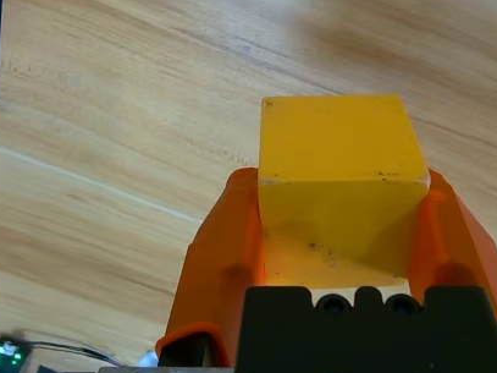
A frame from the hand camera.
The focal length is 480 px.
Give your best guess for how wide the yellow cube is. Measure in centimetres.
Answer: Approx. 4.2 cm
Camera-to-yellow cube range in centimetres?
Answer: Approx. 11.7 cm
